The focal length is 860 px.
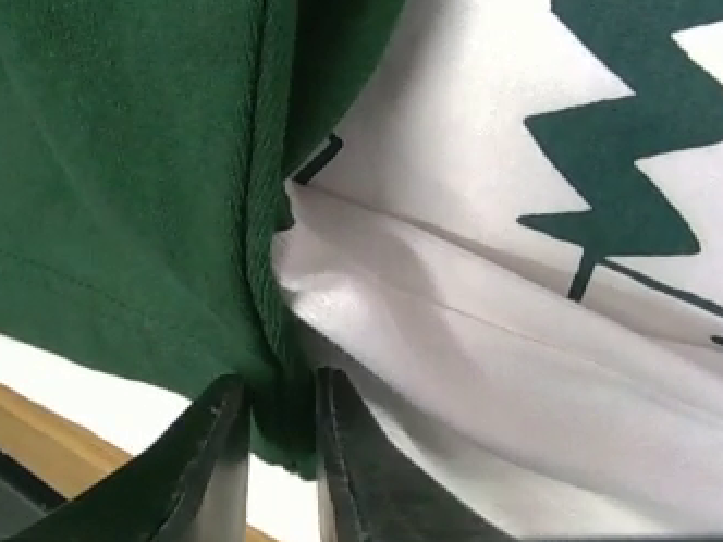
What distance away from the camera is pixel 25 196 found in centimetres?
16.2

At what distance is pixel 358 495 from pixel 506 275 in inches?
1.67

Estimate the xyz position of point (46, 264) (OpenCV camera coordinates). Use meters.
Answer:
(-0.064, -0.001, 0.170)

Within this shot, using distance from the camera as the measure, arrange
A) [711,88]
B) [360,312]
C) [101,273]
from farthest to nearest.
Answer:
[101,273] > [360,312] > [711,88]

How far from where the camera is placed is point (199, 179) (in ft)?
0.397

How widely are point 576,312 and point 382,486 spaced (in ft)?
0.128

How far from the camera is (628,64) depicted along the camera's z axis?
103 mm

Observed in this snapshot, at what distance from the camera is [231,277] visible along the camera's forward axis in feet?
0.411

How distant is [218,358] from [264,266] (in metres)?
0.038

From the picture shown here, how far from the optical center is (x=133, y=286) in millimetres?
157

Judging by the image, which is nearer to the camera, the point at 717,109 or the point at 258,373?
the point at 717,109

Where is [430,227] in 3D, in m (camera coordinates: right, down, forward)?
(0.010, -0.006, 0.129)

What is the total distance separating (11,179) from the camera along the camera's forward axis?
16.1cm

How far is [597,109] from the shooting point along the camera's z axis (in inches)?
4.24

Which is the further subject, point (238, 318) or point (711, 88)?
point (238, 318)

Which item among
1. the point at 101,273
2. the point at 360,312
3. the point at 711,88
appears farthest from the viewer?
the point at 101,273

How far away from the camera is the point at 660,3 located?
0.097 metres

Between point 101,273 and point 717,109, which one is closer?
point 717,109

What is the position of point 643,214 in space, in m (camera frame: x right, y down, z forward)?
(0.036, -0.007, 0.112)

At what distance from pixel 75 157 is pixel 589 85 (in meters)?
0.076

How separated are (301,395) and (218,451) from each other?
34mm

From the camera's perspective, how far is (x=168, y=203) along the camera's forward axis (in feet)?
0.417

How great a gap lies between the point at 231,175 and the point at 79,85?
0.028 metres
